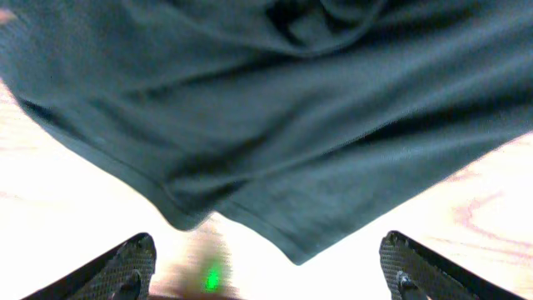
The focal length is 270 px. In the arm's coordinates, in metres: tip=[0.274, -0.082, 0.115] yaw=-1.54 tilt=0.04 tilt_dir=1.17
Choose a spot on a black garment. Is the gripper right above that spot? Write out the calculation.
Black garment: at (280, 112)
Where the gripper would land: (274, 125)
Error right in the picture ≈ 0.003 m
Error up in the picture ≈ 0.010 m
Picture right, in the arm's axes = (cos(yaw), sin(yaw)) = (cos(-1.54), sin(-1.54)) = (0.031, -1.000)
Picture up, in the arm's axes = (-sin(yaw), cos(yaw)) = (1.000, 0.031)
Move = error right × picture right + error up × picture up = 0.003 × (0.031, -1.000) + 0.010 × (1.000, 0.031) = (0.010, -0.003) m
Goal = tip + move = (0.274, -0.082) + (0.010, -0.003) = (0.284, -0.085) m
Distance to move = √(0.010² + (-0.003)²) = 0.010 m
Lined up (within 0.02 m)? 0.010 < 0.02, so yes
